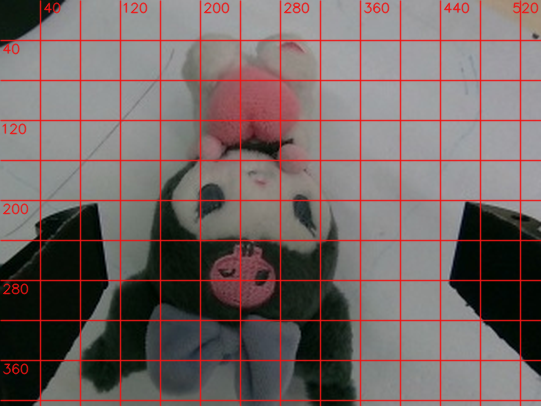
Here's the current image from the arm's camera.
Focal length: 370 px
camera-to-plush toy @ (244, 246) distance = 4.0 inches
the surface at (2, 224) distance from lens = 6.0 inches
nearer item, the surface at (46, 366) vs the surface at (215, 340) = the surface at (46, 366)
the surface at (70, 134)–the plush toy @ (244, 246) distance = 4.5 inches
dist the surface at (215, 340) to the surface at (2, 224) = 4.7 inches
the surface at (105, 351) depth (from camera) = 4.6 inches
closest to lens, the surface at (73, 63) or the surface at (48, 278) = the surface at (48, 278)
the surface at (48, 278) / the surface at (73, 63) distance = 5.8 inches
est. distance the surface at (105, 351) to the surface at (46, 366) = 2.3 inches
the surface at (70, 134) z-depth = 6.5 inches
